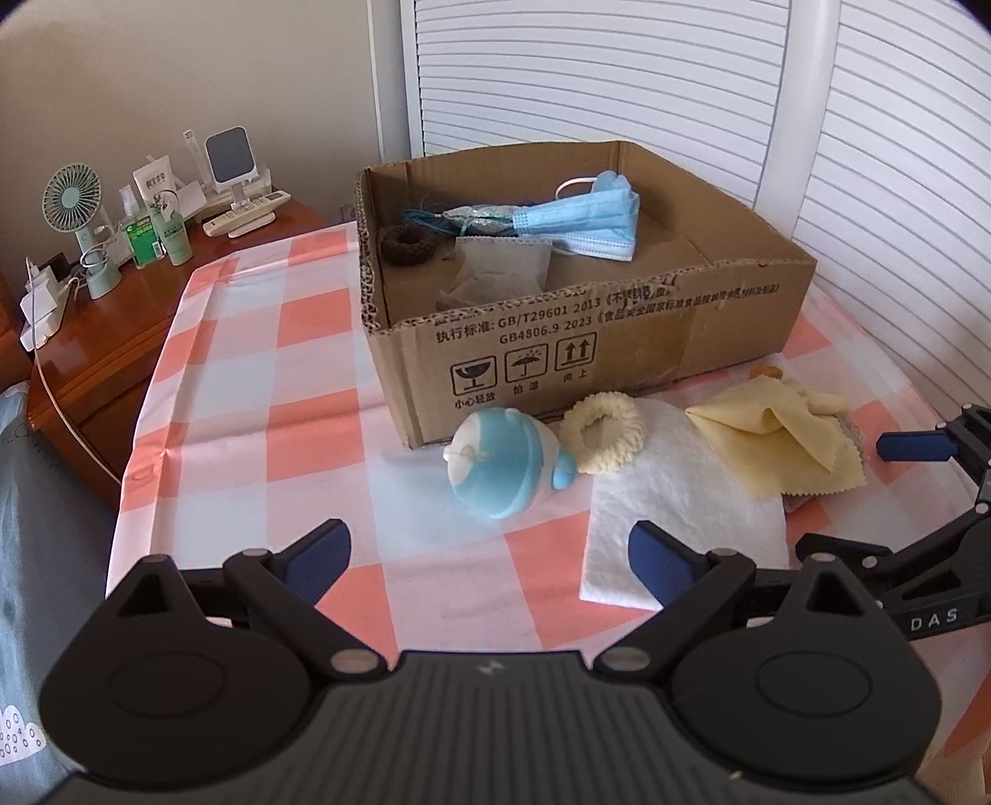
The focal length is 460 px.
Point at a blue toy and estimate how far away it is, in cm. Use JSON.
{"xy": [503, 459], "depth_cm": 17.5}
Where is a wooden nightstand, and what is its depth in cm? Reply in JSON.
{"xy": [101, 359], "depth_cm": 37.7}
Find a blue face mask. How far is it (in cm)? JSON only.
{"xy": [596, 225], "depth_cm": 28.5}
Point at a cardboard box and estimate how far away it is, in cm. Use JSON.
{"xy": [710, 291], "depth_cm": 20.0}
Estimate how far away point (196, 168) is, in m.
0.626
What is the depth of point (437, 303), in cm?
25.4
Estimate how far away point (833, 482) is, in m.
0.179
